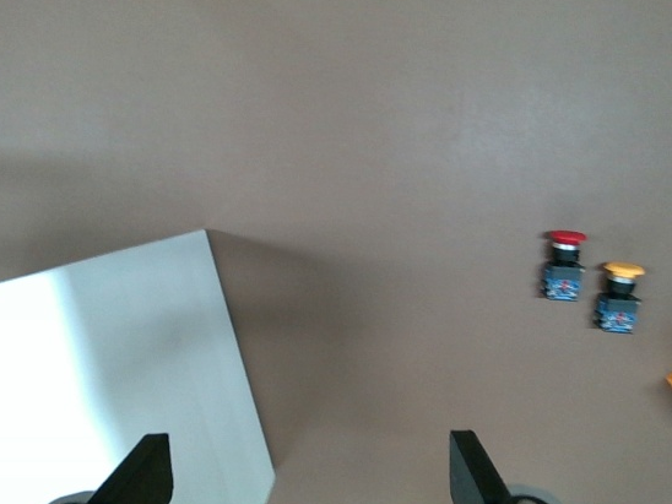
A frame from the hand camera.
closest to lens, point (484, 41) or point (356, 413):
point (484, 41)
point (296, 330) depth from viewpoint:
60.7 cm
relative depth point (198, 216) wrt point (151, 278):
15.5 cm
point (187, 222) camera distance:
60.4 cm
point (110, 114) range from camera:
59.5 cm
